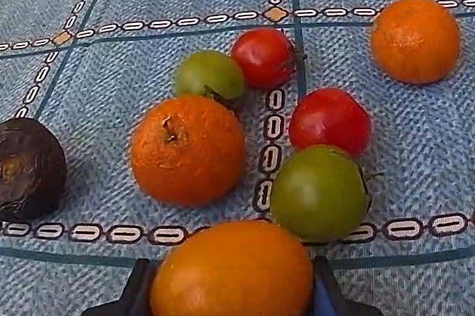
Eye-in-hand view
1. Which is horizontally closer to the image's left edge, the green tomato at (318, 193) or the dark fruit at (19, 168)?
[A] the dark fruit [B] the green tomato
A
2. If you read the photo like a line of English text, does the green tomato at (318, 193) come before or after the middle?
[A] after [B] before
A
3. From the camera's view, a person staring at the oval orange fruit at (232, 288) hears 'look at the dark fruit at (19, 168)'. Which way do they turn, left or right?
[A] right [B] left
B
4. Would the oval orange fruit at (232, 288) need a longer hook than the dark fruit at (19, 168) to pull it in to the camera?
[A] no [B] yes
A
